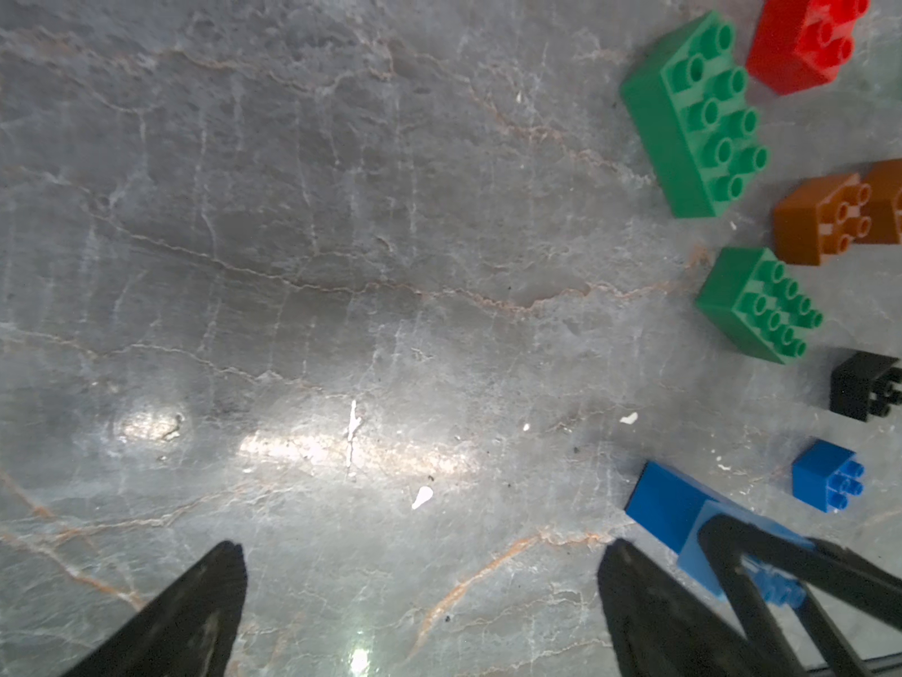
Q: How far past the fingertips, in the pointing direction, is the small dark blue square at pixel (x=826, y=474)?
A: About 12.5 cm
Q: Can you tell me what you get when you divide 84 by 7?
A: It's 12
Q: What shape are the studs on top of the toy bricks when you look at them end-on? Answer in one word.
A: Round
Q: The gripper needs to line up with the small dark blue square at pixel (x=826, y=474); what side-to-side move does that take?
A: 27.2 cm right
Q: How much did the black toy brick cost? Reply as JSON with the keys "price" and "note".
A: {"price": null, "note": "I can't tell the price from the photo"}
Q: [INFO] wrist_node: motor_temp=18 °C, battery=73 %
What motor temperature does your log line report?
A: The log line reports a motor temperature of 18 °C.
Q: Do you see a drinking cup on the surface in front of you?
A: No, I don't see a drinking cup on the surface.
